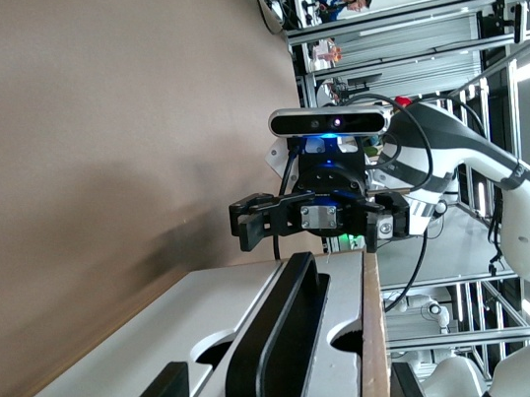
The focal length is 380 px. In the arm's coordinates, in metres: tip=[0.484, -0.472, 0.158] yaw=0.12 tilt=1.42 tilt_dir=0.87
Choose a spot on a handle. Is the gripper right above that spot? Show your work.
Handle: at (283, 354)
Spot straight below the gripper: (268, 375)
Offset right in the picture ≈ 0.019 m
Offset up in the picture ≈ 0.016 m
Picture right, in the arm's axes = (cos(yaw), sin(yaw)) = (cos(0.12), sin(0.12)) = (0.993, 0.120)
Picture up, in the arm's axes = (-sin(yaw), cos(yaw)) = (-0.120, 0.993)
Move = offset right * picture right + offset up * picture up = 0.019 * (0.993, 0.120) + 0.016 * (-0.120, 0.993) = (0.017, 0.018) m
Goal = tip + move = (0.484, -0.472) + (0.017, 0.018) = (0.501, -0.454) m
Length of the move = sqrt(0.017^2 + 0.018^2) = 0.025 m
Lined up (within 0.02 m)? 0.025 >= 0.02, so no
